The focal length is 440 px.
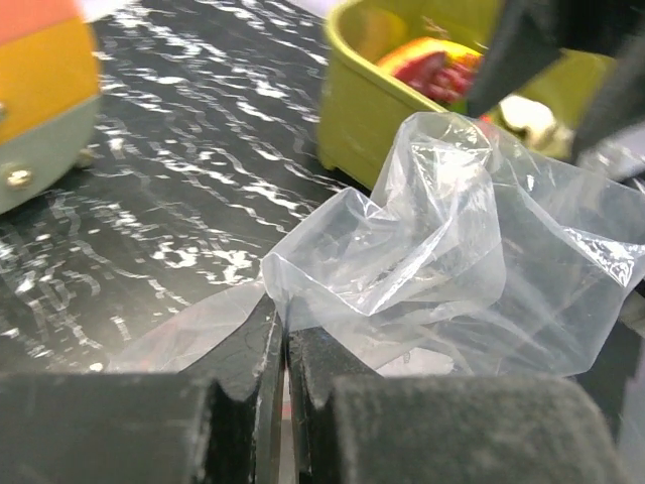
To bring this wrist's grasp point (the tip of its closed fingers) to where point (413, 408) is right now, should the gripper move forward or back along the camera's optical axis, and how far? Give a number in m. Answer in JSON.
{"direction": "back", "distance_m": 0.116}

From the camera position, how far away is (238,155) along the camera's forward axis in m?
0.540

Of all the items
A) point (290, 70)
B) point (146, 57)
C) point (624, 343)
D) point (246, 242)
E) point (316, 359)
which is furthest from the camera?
point (290, 70)

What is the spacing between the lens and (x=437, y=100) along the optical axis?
63.1 centimetres

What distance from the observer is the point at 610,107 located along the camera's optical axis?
0.583ft

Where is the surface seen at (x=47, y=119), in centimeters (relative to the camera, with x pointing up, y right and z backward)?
(11.3, -25.3, -38.2)

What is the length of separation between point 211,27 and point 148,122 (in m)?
0.243

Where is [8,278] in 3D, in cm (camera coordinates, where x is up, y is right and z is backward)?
(-3.5, -29.6, -38.7)

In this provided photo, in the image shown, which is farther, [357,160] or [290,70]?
[290,70]

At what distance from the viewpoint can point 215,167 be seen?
520mm

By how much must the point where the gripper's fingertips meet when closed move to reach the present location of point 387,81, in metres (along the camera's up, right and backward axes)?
(0.166, 0.071, -0.252)

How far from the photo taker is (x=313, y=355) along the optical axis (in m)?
0.090

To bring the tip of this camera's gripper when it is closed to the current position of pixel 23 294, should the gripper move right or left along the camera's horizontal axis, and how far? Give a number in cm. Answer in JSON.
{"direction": "left", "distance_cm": 26.4}

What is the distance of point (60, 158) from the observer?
1.380ft

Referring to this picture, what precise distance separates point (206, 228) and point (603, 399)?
44.9cm

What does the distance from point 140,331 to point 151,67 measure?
0.399 m

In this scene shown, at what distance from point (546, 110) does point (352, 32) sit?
0.310 metres

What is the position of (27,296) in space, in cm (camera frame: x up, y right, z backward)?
(-5.1, -27.3, -38.2)

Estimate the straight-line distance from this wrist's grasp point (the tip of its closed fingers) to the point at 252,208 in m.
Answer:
0.362

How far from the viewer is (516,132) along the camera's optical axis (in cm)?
63.2

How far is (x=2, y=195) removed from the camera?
38.8cm

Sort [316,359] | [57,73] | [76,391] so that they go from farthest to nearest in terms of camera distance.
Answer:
1. [57,73]
2. [316,359]
3. [76,391]

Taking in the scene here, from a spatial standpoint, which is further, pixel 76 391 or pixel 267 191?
pixel 267 191

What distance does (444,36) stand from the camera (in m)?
0.690

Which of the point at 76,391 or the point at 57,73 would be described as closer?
the point at 76,391

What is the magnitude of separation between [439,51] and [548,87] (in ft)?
0.605

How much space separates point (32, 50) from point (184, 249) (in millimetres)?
218
